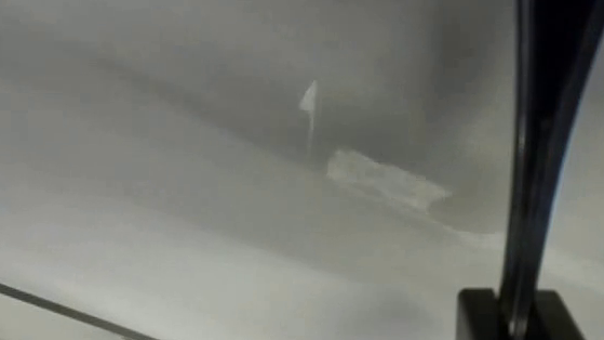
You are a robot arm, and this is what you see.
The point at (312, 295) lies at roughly 212 mm from the camera.
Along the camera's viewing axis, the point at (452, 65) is 150 mm out.
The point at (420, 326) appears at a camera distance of 217 mm.
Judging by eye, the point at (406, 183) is 175 mm from the camera.
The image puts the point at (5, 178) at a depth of 193 mm.
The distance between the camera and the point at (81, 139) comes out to 180 mm.
